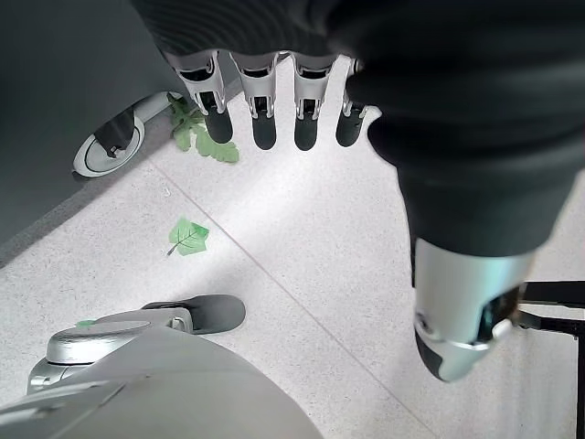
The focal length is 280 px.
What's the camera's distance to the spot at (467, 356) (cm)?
8.9 centimetres
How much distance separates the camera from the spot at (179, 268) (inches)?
23.1 inches
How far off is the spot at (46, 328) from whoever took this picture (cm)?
51.2 centimetres
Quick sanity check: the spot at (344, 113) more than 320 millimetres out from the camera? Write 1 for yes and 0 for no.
0
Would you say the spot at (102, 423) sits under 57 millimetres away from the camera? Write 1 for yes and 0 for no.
0
